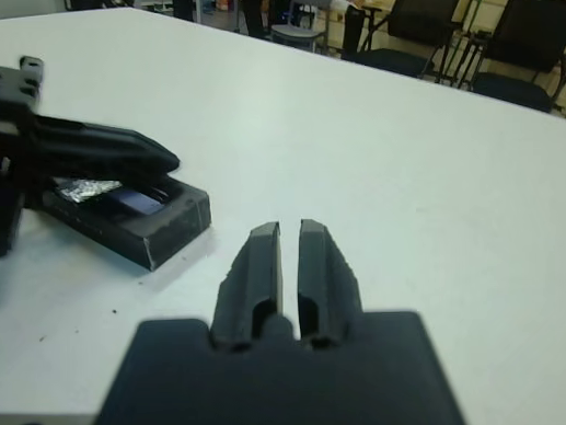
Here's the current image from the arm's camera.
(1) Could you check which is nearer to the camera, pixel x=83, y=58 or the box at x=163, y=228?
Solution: box at x=163, y=228
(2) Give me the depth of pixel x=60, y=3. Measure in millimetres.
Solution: 2673
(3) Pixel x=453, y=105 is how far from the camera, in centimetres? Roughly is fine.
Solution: 49
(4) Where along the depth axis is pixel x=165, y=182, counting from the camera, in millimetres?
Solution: 211
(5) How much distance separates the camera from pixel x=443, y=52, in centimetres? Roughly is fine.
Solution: 213
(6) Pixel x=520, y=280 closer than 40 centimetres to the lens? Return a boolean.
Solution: true
